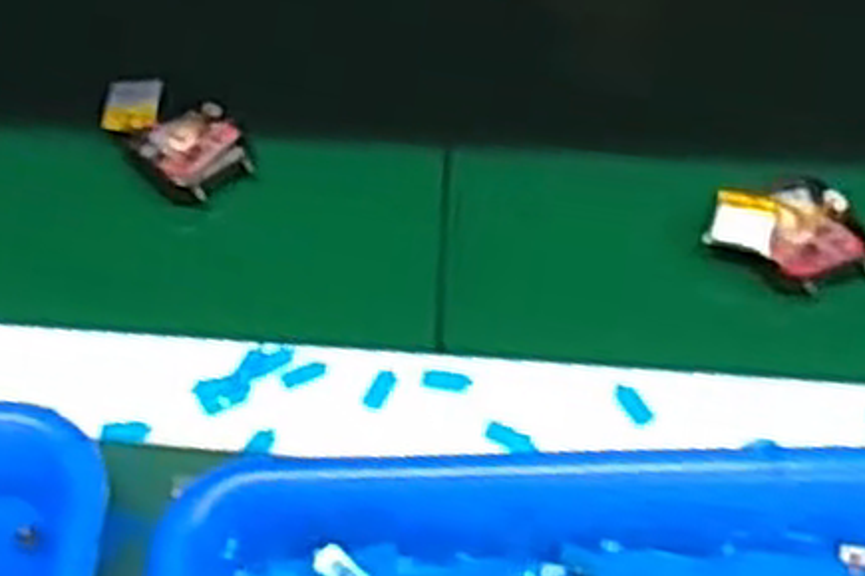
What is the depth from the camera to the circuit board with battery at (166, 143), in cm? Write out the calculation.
Opposite edges: (116, 82), (223, 189)
Real size across the view: about 5.6 cm
Apparent size = sqrt((223 - 116)^2 + (189 - 82)^2) = 151 px
Focal length: about 1440 px
Depth = focal length * real size / apparent size = 1440 * 5.6 / 151 = 53.4 cm
